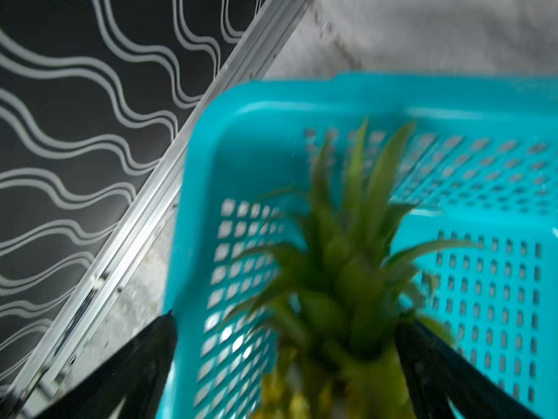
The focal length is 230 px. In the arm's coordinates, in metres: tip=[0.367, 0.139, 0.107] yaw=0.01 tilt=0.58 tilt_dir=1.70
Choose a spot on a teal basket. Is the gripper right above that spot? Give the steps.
Teal basket: pixel (517, 156)
Going straight down, the gripper lands at: (297, 279)
Gap right in the picture ≈ 0.104 m
Gap up in the picture ≈ 0.069 m
Picture right, in the arm's axes = (cos(yaw), sin(yaw)) = (cos(0.01), sin(0.01)) = (1.000, 0.010)
Picture up, in the arm's axes = (-sin(yaw), cos(yaw)) = (-0.010, 1.000)
Move = gap right * picture right + gap up * picture up = 0.104 * (1.000, 0.010) + 0.069 * (-0.010, 1.000) = (0.103, 0.070) m
New position = tip + move = (0.367, 0.139) + (0.103, 0.070) = (0.470, 0.209) m
Length of the move = sqrt(0.103^2 + 0.070^2) = 0.125 m
Lined up (within 0.02 m)? 0.125 >= 0.02, so no
